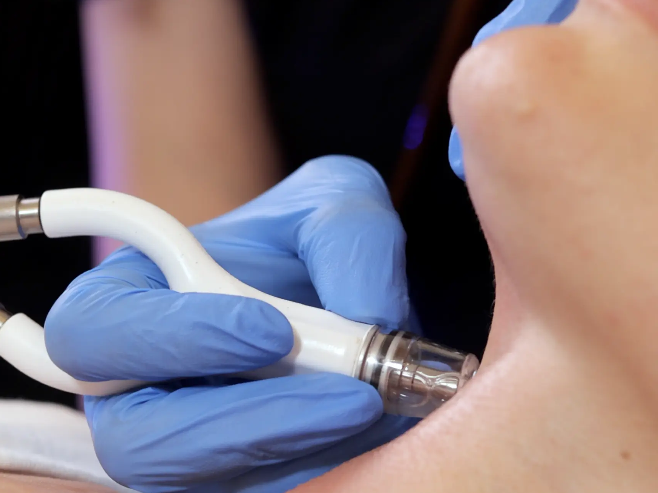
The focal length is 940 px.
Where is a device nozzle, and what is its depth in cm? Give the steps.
Location: (414, 373)
Edges: (360, 367), (470, 379)
Apparent span = √((470 - 360)² + (379 - 367)²) = 111 px
True span ≈ 2.7 cm
Depth = focal length × true span / apparent span = 940 × 2.7 / 111 = 22.9 cm
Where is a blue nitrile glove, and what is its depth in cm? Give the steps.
Location: (227, 335)
Edges: (106, 470), (389, 206)
Apparent span = √((389 - 106)² + (470 - 206)²) = 387 px
True span ≈ 10.1 cm
Depth = focal length × true span / apparent span = 940 × 10.1 / 387 = 24.5 cm
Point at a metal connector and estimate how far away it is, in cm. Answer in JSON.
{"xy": [2, 218], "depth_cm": 24.9}
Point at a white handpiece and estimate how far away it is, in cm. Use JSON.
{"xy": [197, 270], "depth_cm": 24.7}
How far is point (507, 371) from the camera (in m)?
0.211
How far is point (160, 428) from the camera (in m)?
0.240
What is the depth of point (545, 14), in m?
0.249
